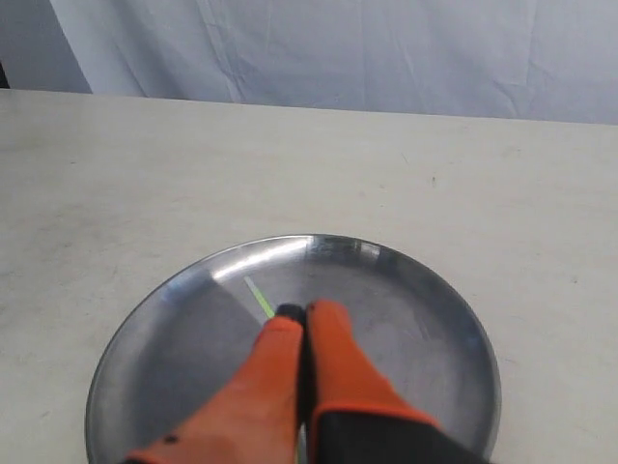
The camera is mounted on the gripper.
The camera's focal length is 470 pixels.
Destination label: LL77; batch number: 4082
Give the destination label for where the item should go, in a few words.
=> LL77
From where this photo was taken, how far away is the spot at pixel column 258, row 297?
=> 38.3 cm.
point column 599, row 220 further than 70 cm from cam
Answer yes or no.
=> No.
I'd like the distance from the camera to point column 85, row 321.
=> 38.6 cm.
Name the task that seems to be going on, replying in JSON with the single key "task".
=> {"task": "picking up or placing a thin green item on a round metal plate"}
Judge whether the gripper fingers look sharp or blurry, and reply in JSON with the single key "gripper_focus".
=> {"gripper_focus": "blurry"}
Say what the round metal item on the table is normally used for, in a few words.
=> Holding or serving food
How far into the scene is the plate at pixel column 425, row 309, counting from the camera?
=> 35.0 cm.
